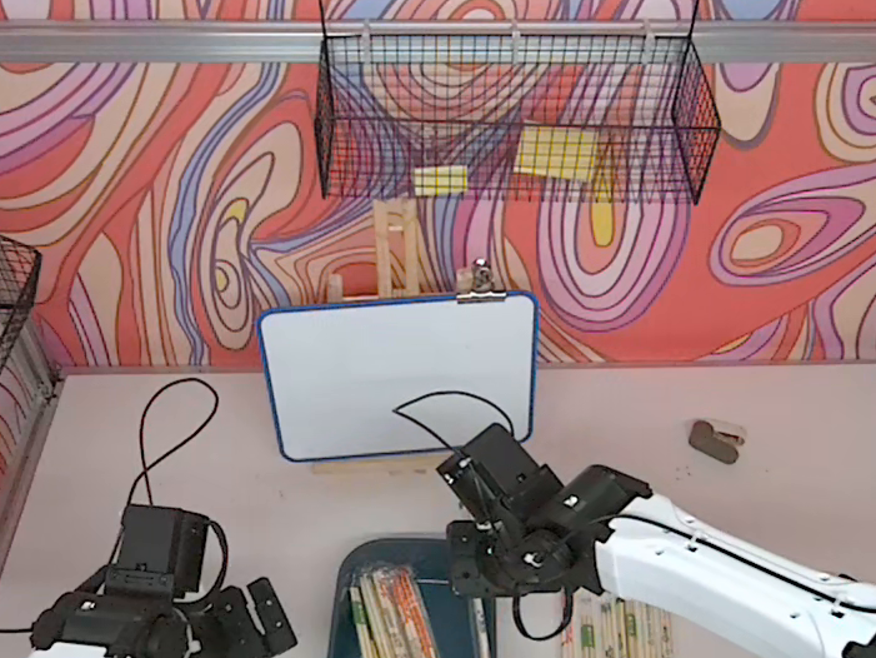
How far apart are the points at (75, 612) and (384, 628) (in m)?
0.415
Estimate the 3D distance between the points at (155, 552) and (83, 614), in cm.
8.0
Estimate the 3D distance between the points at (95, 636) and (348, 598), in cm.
41.2
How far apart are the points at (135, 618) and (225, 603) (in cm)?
17.7
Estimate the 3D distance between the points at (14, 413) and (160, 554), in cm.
68.0
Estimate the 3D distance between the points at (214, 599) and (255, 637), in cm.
4.8
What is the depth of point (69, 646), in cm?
56.0
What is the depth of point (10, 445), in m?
1.195
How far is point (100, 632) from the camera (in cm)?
57.9
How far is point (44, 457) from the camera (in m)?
1.143
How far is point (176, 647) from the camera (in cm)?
62.6
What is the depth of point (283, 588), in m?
1.015
